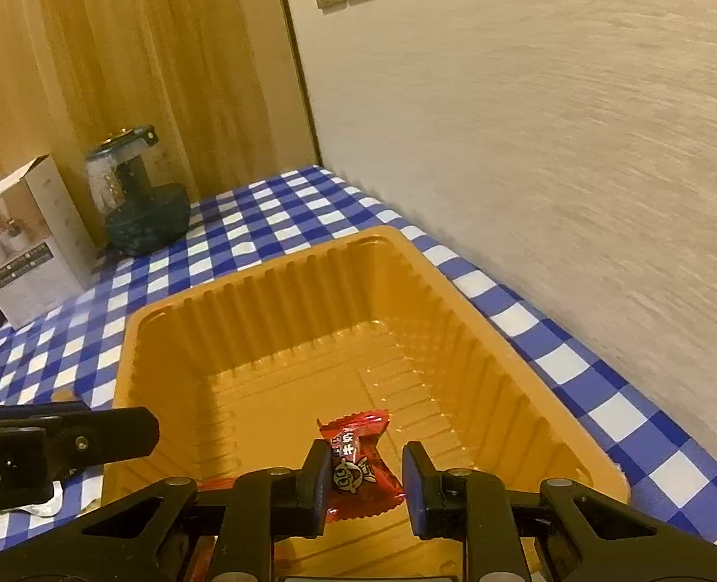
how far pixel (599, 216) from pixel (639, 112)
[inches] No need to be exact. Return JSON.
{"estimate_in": 3}
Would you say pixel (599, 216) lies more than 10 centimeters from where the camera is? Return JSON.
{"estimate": true}
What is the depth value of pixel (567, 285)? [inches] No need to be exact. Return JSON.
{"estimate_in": 12}
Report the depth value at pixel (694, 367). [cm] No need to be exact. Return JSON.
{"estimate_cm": 20}
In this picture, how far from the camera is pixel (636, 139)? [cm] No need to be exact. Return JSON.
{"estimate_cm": 20}
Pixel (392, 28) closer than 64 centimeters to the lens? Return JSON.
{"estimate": true}
